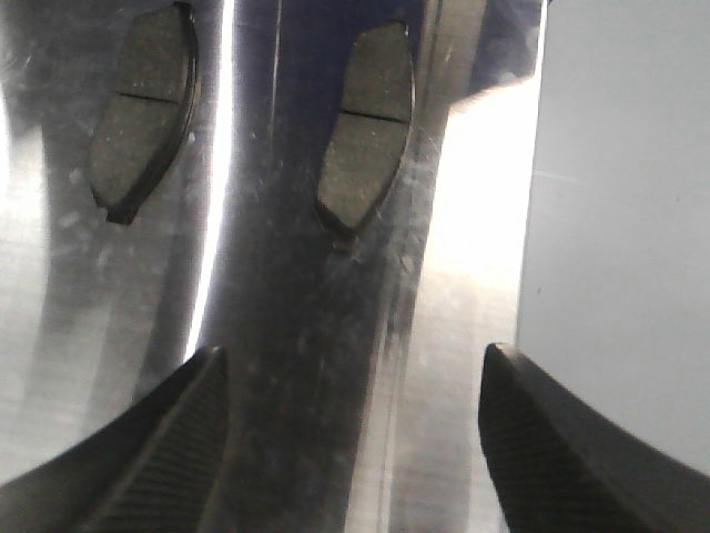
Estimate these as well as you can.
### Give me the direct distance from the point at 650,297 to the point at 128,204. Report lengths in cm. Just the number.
90.2

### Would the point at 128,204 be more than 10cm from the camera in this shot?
yes

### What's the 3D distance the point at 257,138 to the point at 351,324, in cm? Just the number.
10.0

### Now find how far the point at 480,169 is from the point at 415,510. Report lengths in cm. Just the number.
15.2

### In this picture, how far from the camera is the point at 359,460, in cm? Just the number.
23.6

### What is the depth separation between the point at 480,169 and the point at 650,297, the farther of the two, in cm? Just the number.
66.3

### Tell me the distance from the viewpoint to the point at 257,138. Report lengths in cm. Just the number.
26.5

